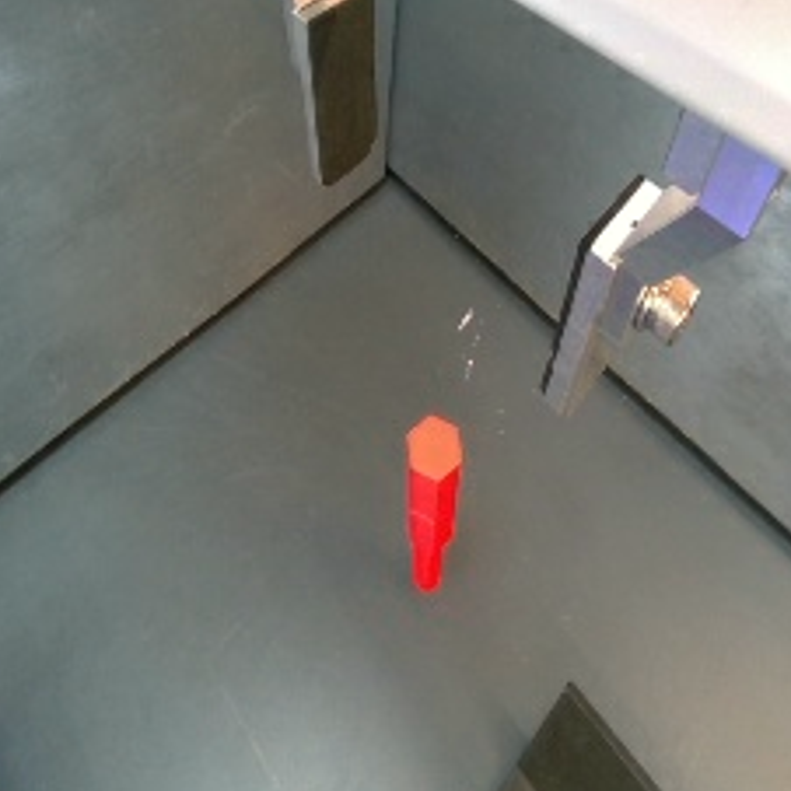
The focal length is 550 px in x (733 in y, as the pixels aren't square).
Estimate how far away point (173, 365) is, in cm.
35.7
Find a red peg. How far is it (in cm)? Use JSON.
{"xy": [435, 446], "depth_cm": 21.4}
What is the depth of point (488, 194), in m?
0.392
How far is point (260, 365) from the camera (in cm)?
35.8
